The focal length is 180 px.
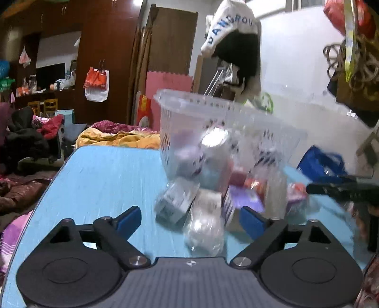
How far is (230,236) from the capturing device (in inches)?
7.77

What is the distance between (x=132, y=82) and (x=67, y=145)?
5.527 feet

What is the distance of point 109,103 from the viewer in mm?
2055

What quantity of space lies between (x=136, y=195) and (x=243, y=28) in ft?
4.872

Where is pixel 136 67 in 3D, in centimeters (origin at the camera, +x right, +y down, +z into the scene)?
(-75.4, -142.5, 212.7)

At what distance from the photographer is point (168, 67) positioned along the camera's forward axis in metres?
2.455

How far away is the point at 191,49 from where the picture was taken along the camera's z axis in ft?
7.804

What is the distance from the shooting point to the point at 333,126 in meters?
0.616

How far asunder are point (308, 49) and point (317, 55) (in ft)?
0.277

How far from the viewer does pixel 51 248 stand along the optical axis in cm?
5.3

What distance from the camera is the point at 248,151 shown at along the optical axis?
260 mm

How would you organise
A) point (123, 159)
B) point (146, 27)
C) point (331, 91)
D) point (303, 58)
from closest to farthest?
point (123, 159)
point (331, 91)
point (303, 58)
point (146, 27)

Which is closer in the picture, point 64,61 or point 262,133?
point 262,133

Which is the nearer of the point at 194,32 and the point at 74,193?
the point at 74,193

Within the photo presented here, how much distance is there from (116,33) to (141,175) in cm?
234.5

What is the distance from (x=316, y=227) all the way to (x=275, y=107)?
1.173 meters

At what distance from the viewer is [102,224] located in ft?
0.293

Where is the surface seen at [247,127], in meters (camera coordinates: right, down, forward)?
(0.081, -0.057, 0.234)

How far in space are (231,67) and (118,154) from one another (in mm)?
1340

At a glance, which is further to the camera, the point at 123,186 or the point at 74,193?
the point at 123,186

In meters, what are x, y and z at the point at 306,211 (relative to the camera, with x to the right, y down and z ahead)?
(0.218, 0.081, 0.270)

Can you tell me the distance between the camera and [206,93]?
187.3 centimetres

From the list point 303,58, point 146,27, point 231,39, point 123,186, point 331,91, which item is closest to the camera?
point 123,186
